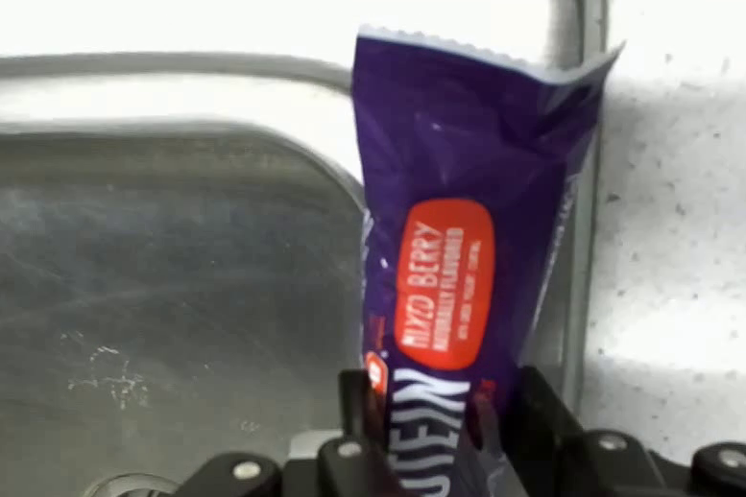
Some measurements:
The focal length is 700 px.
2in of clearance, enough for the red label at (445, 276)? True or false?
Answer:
True
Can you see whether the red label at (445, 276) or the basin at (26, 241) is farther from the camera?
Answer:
The basin
